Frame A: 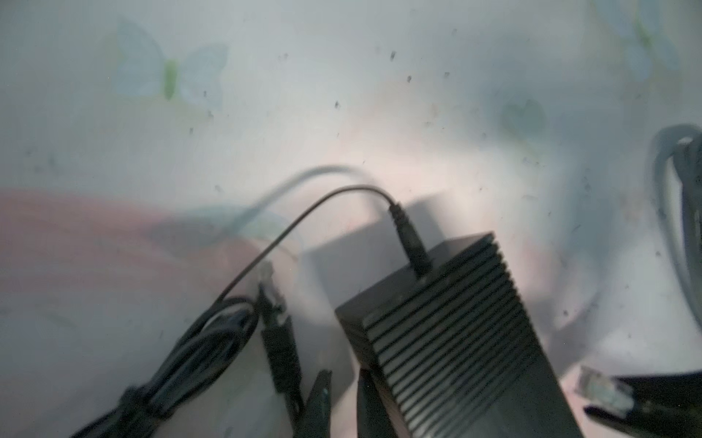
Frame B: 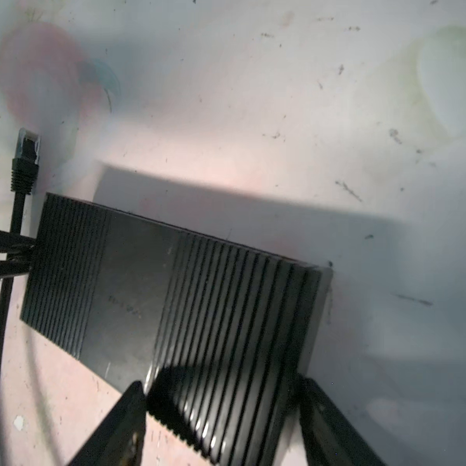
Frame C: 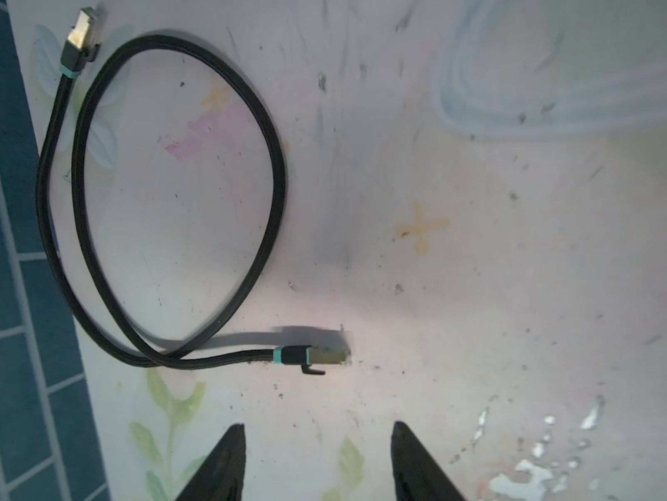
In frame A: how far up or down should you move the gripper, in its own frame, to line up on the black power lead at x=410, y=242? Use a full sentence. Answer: To line the gripper up with the black power lead at x=410, y=242 in its own frame, it must move 0.042 metres up.
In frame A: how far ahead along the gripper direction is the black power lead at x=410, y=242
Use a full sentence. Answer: Projected onto the approach axis, the distance from the fingertips to the black power lead at x=410, y=242 comes to 0.026 metres.
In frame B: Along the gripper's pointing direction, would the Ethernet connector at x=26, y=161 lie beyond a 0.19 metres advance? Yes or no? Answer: no
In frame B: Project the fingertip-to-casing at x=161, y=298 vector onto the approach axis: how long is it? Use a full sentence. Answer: The approach-axis offset between the TCP and the casing at x=161, y=298 is 0.019 metres.
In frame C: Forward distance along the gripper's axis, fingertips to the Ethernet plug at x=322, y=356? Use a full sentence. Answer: The axial distance from the jaws to the Ethernet plug at x=322, y=356 is 0.059 metres.
